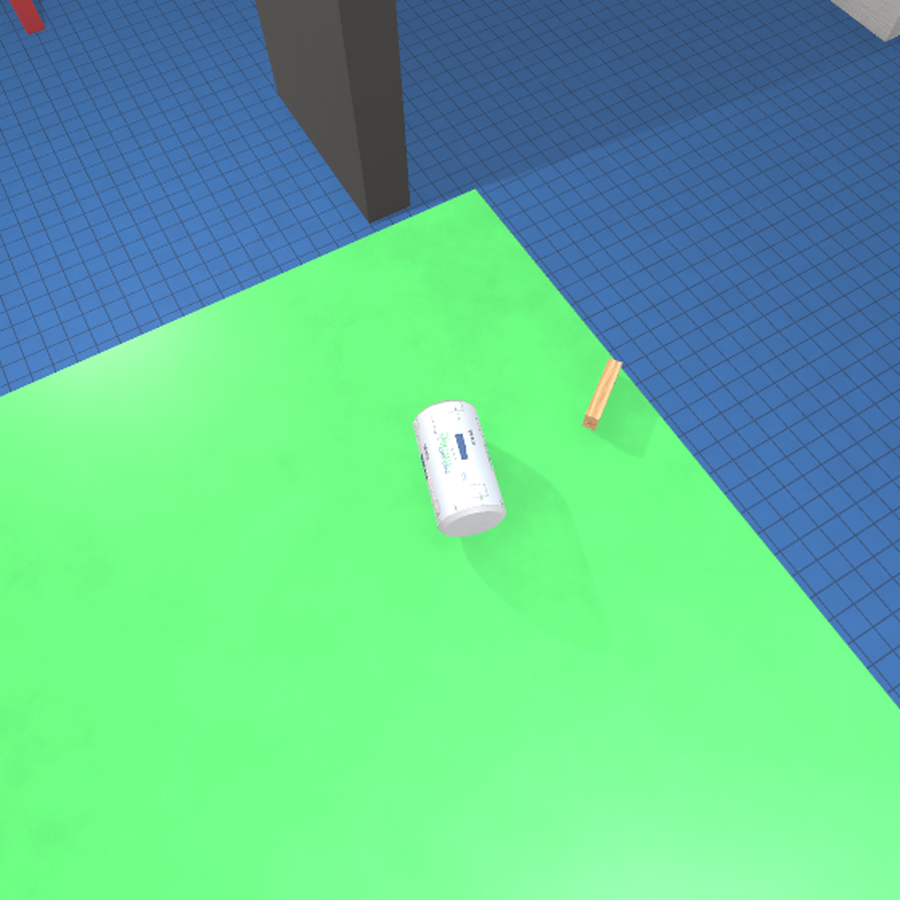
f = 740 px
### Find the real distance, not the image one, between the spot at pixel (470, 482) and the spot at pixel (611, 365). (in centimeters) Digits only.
22.2

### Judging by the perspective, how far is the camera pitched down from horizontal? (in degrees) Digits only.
63

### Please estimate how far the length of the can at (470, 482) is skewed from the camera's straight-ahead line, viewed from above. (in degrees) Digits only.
13

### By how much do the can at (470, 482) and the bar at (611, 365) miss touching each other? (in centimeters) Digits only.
11.0

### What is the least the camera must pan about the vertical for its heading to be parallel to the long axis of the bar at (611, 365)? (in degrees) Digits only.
25

